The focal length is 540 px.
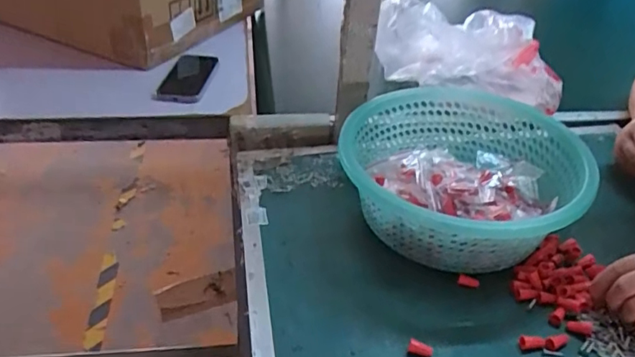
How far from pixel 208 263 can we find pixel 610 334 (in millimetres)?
1191

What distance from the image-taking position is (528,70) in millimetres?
886

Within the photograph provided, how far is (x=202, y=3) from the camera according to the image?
3.402ft

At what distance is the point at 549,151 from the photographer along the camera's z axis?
2.282 ft

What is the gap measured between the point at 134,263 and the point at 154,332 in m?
0.284

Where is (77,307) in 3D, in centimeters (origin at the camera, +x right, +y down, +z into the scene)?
(-65.4, 35.2, 145.4)

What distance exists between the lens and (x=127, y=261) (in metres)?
1.617

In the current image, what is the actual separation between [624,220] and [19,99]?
0.934 meters

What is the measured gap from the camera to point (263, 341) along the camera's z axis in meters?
0.508

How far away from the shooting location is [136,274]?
5.147 ft

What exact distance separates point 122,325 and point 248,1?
2.866ft

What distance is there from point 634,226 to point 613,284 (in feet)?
0.581

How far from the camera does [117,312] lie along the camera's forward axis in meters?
1.403

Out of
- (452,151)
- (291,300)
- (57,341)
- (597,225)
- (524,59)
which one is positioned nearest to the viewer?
(291,300)

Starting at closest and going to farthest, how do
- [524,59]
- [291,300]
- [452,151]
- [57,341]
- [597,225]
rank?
[291,300]
[597,225]
[452,151]
[524,59]
[57,341]

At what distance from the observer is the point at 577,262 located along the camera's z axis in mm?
597

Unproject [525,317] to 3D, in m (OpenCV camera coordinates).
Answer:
(0.212, 0.141, 0.545)

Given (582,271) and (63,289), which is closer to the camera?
(582,271)

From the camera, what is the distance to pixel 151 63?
957 mm

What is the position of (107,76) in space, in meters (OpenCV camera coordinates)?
(-0.369, -0.179, 0.943)

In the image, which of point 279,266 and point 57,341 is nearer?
point 279,266

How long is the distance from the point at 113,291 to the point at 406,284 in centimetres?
113.6
